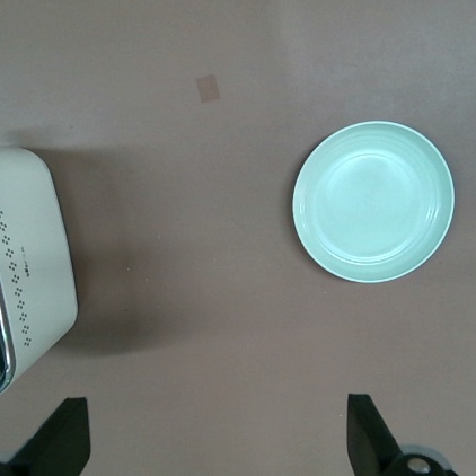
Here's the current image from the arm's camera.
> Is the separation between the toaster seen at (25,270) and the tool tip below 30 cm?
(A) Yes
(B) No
(B) No
